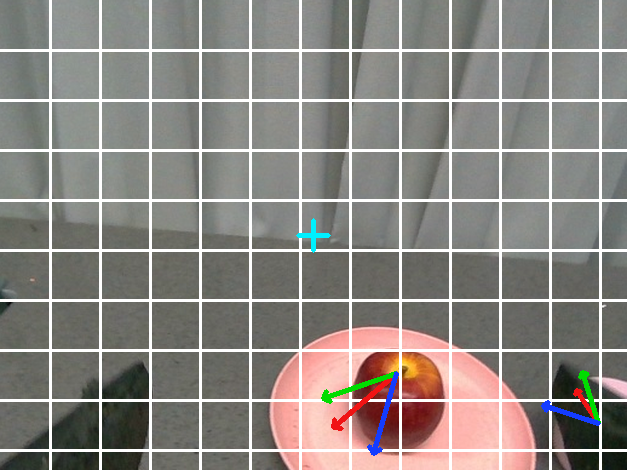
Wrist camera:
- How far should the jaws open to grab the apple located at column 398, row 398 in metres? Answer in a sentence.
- The breadth of the apple located at column 398, row 398 is about 0.072 metres.
